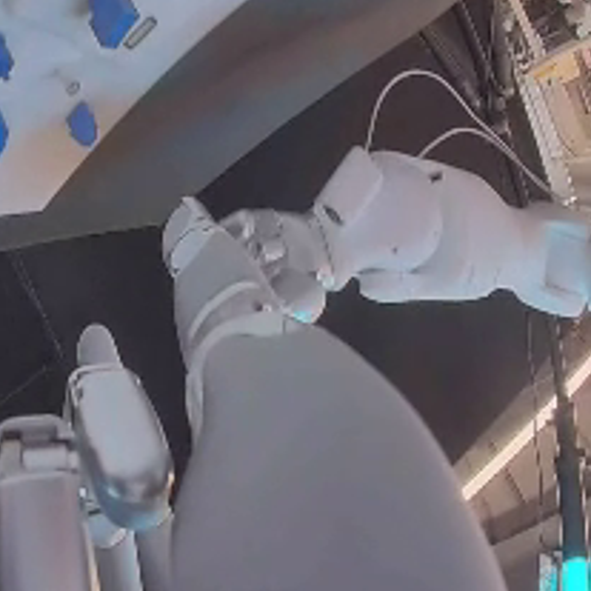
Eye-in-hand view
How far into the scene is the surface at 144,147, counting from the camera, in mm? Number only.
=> 409
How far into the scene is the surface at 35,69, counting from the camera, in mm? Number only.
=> 188
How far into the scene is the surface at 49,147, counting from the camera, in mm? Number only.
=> 268
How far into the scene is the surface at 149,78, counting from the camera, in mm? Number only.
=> 297
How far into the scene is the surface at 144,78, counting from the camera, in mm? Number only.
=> 289
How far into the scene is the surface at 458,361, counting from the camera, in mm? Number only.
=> 1230
